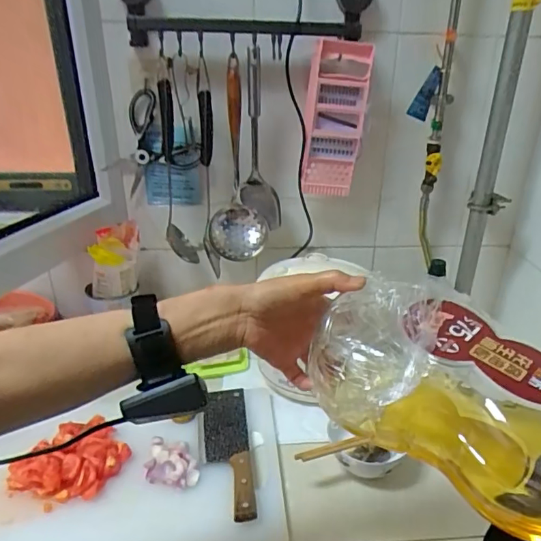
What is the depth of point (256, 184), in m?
0.92
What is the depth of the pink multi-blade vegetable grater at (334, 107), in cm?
89.7
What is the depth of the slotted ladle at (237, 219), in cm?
91.5
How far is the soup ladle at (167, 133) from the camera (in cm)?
93.2
